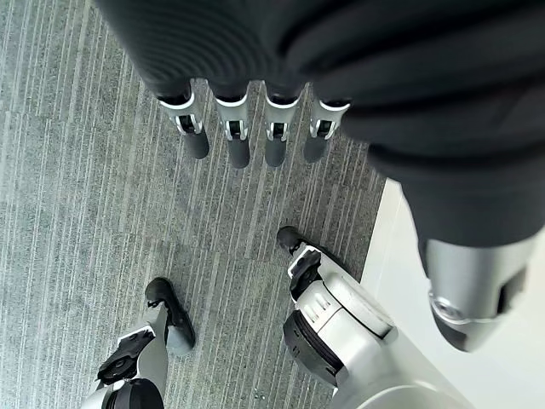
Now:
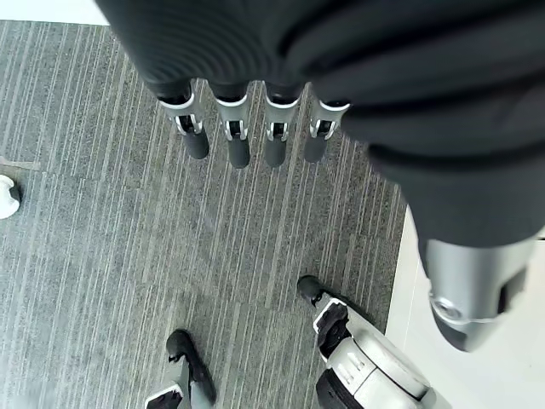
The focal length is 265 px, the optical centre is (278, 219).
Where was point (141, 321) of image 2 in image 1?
[120, 270]
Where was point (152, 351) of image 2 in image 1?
[131, 299]
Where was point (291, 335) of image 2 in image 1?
[270, 283]
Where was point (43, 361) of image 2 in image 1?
[22, 308]
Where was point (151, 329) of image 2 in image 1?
[130, 277]
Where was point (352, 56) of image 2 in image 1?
on the gripper
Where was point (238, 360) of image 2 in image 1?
[217, 307]
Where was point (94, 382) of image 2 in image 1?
[75, 327]
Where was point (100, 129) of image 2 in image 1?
[64, 62]
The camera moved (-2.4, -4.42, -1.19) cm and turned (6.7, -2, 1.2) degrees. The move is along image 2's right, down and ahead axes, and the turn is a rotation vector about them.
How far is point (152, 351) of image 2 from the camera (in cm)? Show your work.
Same point in image 1: (131, 299)
Lens distortion: small
With the camera's turn undone = (131, 299) rotated by (-6.7, 2, -1.2) degrees = (139, 335)
Parallax in y = 335 − 351 = -16 px
Pixels from centre = 335 − 219 = 116 px
Depth = (focal length × move down − pixels from centre × move ahead) / parallax = (265 × (-4.42) − 116 × (-1.19)) / (-16) = (-1171.3 − (-138.04)) / (-16) = -1033.26 / (-16) = 64.6 cm
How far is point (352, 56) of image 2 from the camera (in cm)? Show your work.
Same point in image 1: it moves with the camera, so can't triangulate
Estimated depth ≈ 5.4 cm
